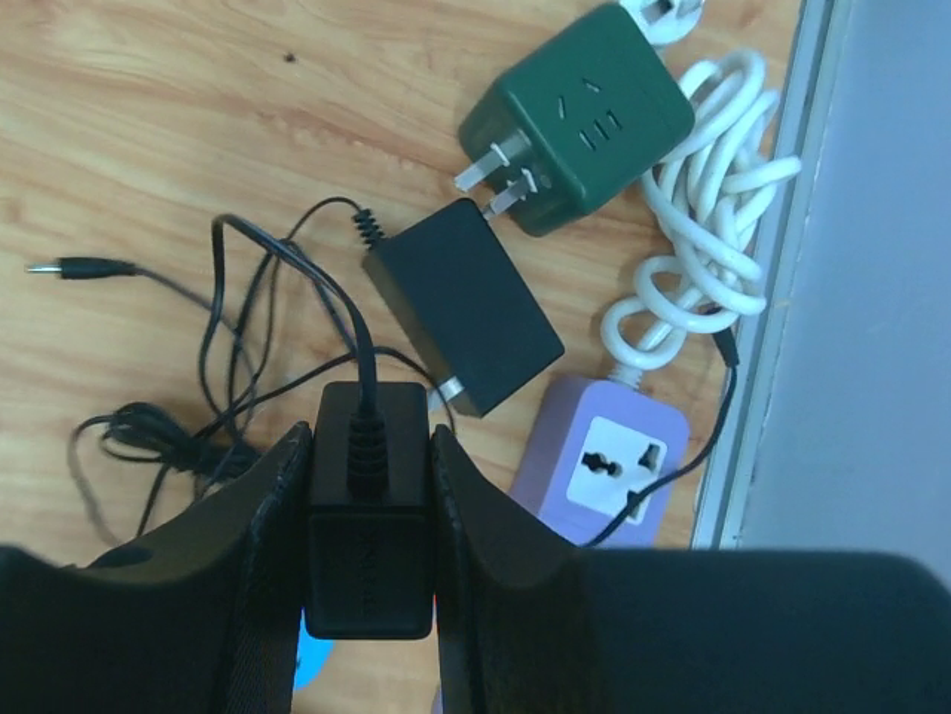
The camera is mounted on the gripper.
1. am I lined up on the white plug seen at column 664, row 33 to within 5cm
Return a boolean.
False
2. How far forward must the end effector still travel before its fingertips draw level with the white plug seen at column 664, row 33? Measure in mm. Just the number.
157
